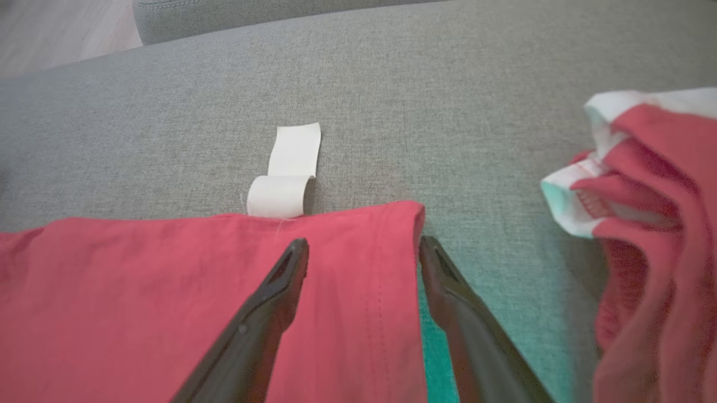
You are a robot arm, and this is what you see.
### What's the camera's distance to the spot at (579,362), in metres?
0.097 m

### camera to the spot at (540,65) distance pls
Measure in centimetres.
15.0 cm

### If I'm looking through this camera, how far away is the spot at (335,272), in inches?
4.2 in

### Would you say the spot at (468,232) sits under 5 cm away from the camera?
nope

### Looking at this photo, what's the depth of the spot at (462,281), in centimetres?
8.2 cm

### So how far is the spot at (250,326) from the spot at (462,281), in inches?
2.4 in

